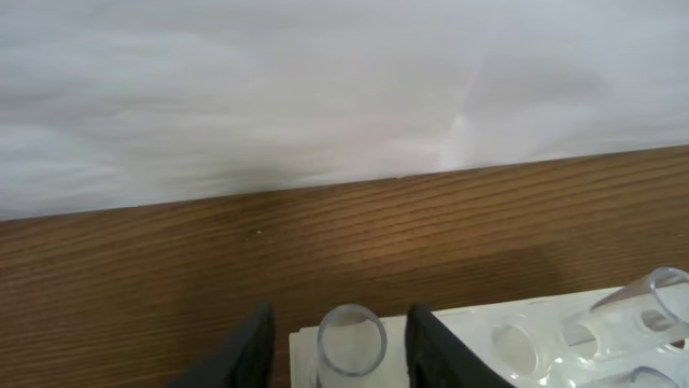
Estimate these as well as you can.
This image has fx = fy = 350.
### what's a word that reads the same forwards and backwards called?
It's called a palindrome.

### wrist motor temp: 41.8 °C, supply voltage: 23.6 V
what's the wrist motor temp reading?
41.8 °C

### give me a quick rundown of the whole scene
A dark two-finger gripper is positioned around a clear open tube at the left end of a pale rack with round holes. More clear tubes are at the right, one of them leaning, and it all sits on a brown wood-grain surface. A white, slightly creased sheet fills the top of the view.

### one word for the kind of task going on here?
Racking

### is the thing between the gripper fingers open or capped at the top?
It's open at the top, with no cap on it.

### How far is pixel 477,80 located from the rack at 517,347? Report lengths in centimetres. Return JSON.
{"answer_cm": 17.2}

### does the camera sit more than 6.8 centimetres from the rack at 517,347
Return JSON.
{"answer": true}

